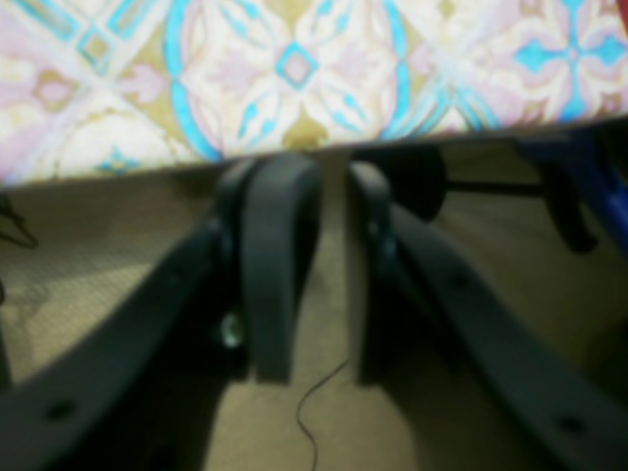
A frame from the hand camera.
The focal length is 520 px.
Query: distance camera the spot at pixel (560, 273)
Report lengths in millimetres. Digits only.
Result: 1232
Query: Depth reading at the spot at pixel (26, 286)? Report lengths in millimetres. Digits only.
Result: 827
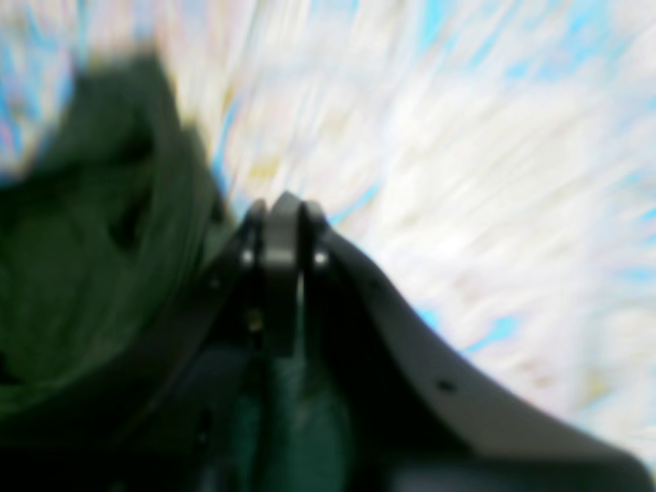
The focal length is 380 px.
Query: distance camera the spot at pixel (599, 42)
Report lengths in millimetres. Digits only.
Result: 179
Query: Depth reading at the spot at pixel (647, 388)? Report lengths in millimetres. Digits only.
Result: 157
